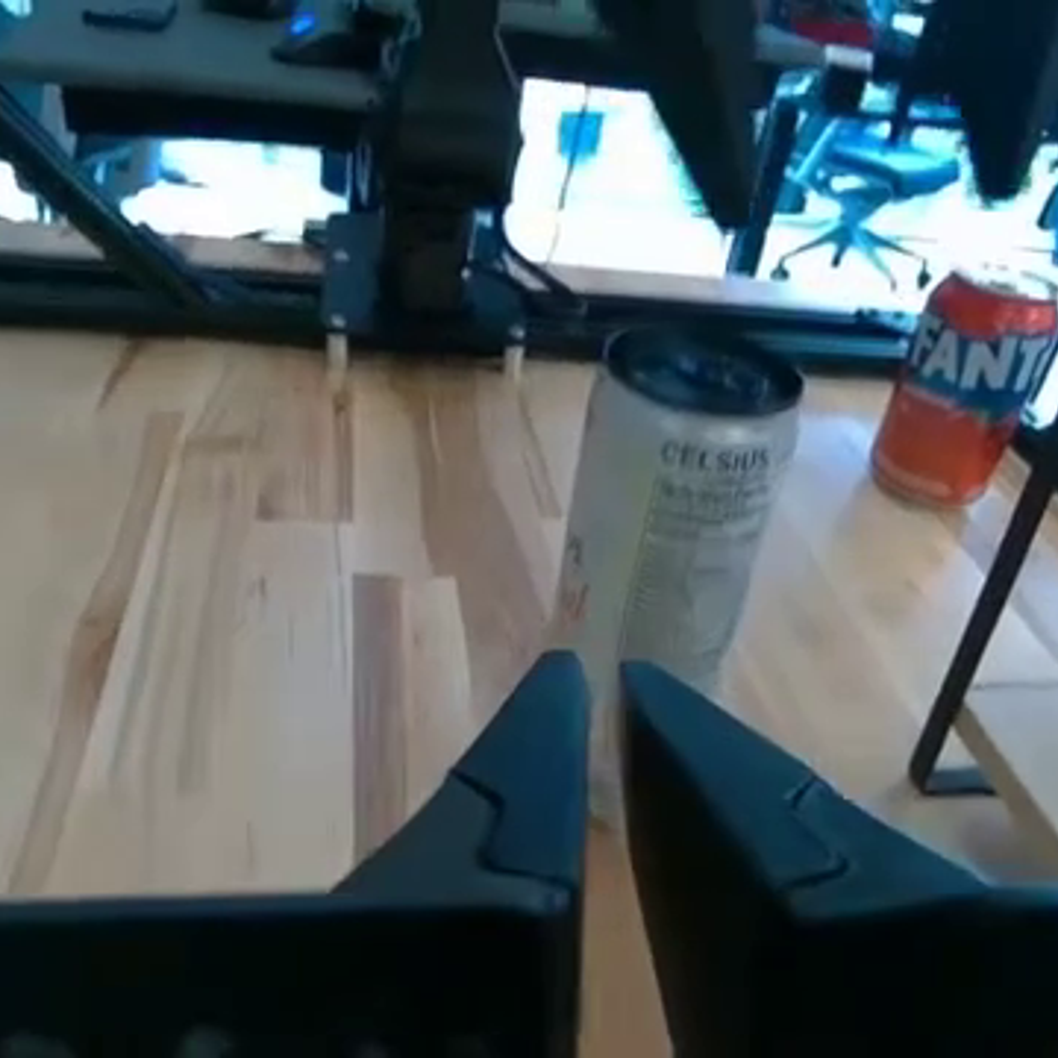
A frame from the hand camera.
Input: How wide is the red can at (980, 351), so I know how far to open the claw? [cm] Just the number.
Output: 6.2
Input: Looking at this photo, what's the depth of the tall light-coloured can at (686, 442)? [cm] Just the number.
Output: 23.0
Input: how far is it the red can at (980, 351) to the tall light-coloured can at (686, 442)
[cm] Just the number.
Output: 30.7
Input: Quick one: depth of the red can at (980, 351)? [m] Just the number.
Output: 0.467
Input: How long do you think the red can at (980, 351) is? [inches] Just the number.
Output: 4.9
